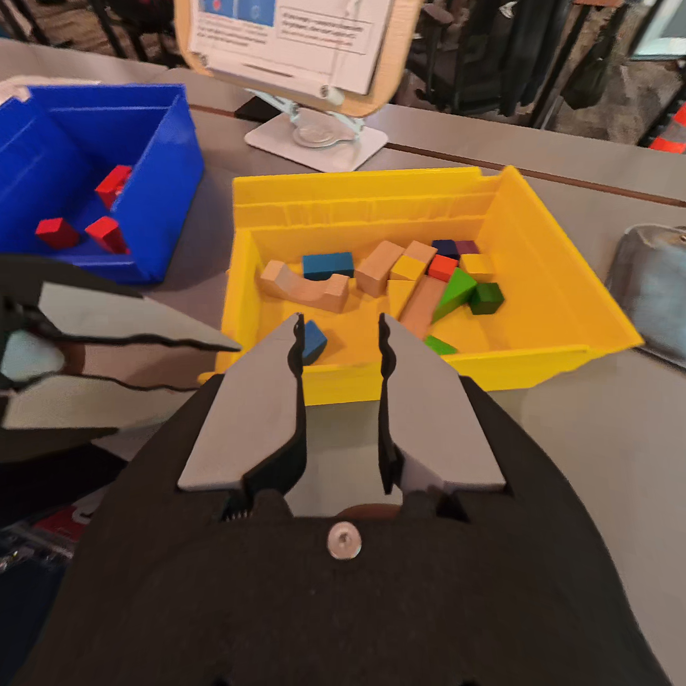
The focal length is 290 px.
(1) Is the surface at (626, 231) in excess of 0.2 metres from the lens?
Solution: Yep.
(2) Relative to the camera, is the blue block seen at (313, 341) farther off than the blue box seen at (163, 178)?
Solution: Nope.
(3) Tell me by how much the printed sheet seen at (297, 44) is farther from the camera than the yellow box seen at (538, 259). Measure in meters. Round it. Tell me briefly.
Solution: 0.09 metres more distance.
